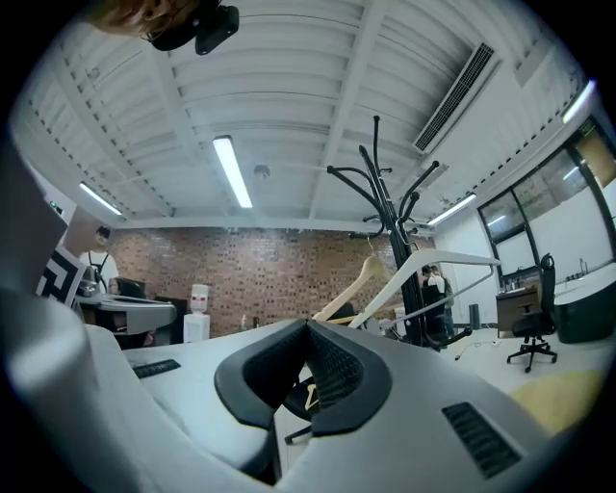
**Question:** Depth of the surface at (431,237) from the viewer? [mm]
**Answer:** It's about 4639 millimetres away.

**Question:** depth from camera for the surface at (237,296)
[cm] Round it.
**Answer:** That's 296 centimetres.

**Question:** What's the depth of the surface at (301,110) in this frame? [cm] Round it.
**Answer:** I'd estimate 151 centimetres.

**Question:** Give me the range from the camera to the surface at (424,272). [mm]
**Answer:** 2696 millimetres.

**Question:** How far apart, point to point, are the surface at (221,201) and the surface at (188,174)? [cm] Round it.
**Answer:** Best guess: 99 centimetres.

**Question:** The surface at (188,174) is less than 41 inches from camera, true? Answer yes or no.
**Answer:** No

